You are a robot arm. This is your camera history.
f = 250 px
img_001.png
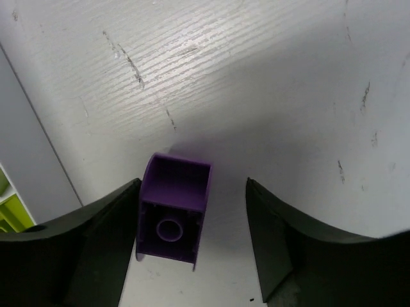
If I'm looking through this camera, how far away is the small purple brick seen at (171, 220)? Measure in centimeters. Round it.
About 13 centimeters.

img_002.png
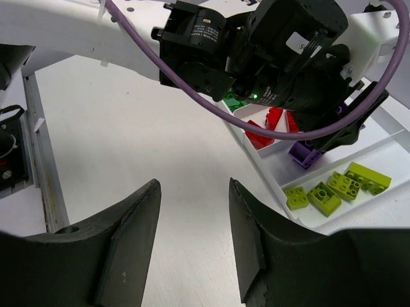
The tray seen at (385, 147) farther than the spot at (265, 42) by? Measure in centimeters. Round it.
About 25 centimeters.

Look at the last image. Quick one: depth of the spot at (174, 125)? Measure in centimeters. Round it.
About 56 centimeters.

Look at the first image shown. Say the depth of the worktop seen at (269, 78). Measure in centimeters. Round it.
About 13 centimeters.

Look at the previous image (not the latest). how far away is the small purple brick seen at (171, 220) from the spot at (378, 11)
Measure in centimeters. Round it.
About 14 centimeters.

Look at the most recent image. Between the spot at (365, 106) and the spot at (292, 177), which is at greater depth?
The spot at (292, 177).

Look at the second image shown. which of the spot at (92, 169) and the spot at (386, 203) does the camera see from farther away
The spot at (92, 169).

